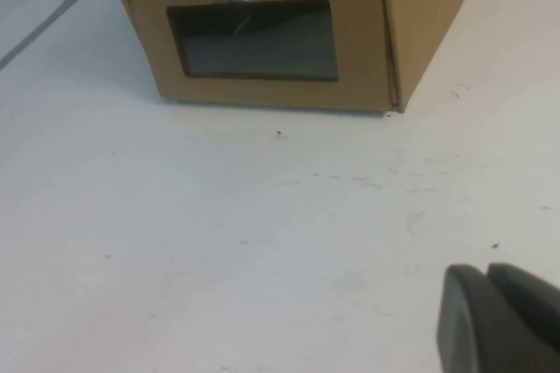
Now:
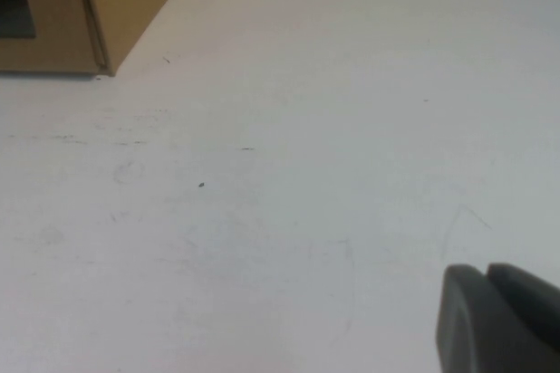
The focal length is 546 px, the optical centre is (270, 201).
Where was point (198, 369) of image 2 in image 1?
out of view
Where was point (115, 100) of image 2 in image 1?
[406, 141]
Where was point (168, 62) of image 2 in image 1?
[459, 97]
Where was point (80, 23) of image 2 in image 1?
[380, 68]
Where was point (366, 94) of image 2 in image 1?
out of view
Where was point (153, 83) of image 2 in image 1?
[443, 123]
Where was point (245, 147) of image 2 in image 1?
[543, 205]
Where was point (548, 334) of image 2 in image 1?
on the gripper
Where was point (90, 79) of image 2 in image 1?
[381, 115]
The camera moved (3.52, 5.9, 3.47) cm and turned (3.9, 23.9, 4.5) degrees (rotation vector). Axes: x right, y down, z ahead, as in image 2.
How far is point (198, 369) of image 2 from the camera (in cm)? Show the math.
Same point in image 1: out of view, so can't triangulate
Depth by eye ≈ 24.8 cm
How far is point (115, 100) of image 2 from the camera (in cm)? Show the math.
Same point in image 1: (406, 141)
Lens distortion: small
With the camera's turn undone = (406, 141) rotated by (-3.9, -23.9, -4.5) degrees = (171, 178)
Shift in y = 178 - 100 = 78 px
Pixels from centre = 178 - 201 = -23 px
Depth = (focal length · move down - pixels from centre · move ahead) / shift = (546 · 5.9 - (-23) · 3.47) / 78 = (3221.4 - (-79.81)) / 78 = 3301.21 / 78 = 42.3 cm
